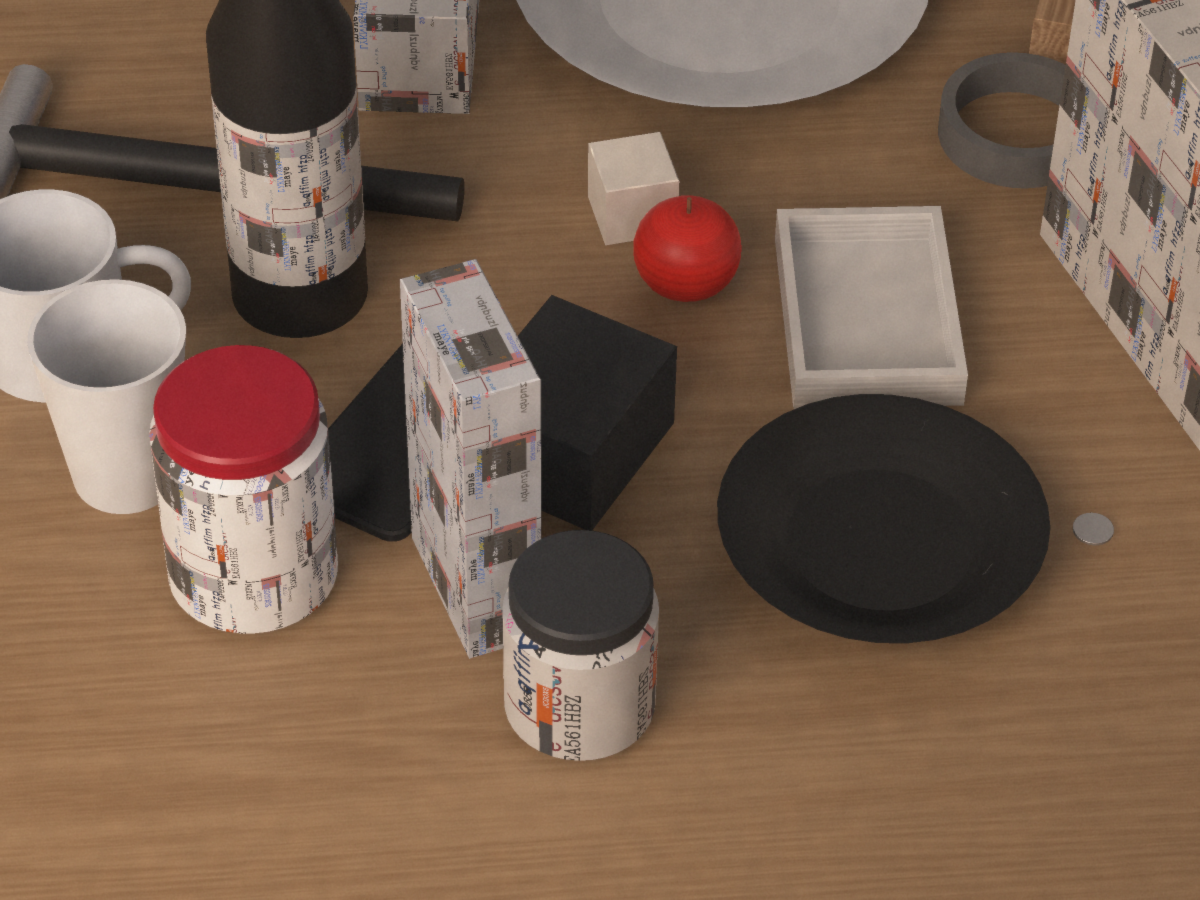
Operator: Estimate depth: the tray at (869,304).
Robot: 1.82 metres
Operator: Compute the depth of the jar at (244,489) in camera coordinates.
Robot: 1.57 metres
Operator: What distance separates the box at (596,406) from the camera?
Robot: 1.68 metres
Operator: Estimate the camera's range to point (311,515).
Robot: 1.61 metres
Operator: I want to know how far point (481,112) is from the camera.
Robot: 1.92 metres
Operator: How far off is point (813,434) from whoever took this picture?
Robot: 1.73 metres
